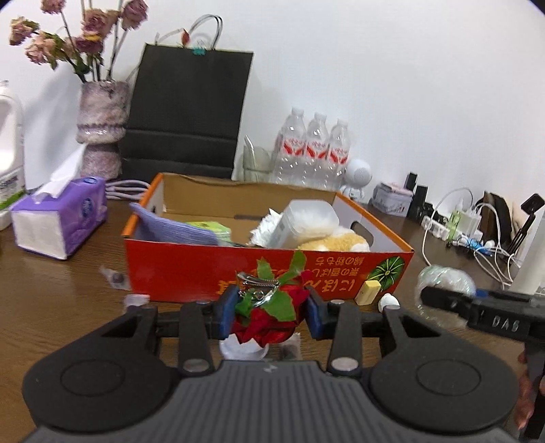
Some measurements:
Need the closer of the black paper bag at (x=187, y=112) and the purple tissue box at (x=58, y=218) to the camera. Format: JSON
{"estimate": "purple tissue box"}

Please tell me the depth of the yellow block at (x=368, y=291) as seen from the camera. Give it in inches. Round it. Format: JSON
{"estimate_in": 11}

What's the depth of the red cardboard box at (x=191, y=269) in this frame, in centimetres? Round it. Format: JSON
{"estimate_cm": 22}

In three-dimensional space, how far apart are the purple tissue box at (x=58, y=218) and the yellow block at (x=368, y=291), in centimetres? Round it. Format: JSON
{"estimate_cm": 37}

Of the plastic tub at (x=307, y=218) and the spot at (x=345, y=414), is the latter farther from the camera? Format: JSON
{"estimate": false}

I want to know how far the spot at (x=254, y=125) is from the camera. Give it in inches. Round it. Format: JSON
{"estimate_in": 24}

